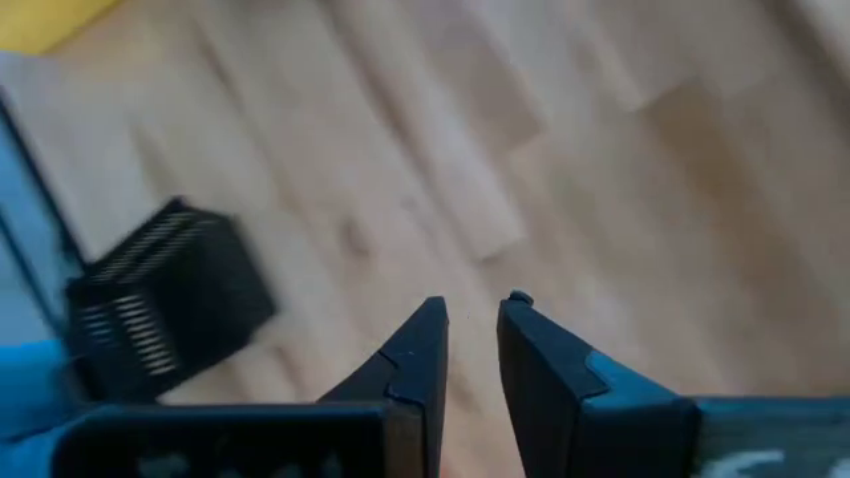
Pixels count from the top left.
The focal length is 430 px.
| sideways offset of the black basket located at (169, 300) from fingertips | left: 0.220 meters |
| fingers to the black basket located at (169, 300) forward along the approach axis | 0.206 meters |
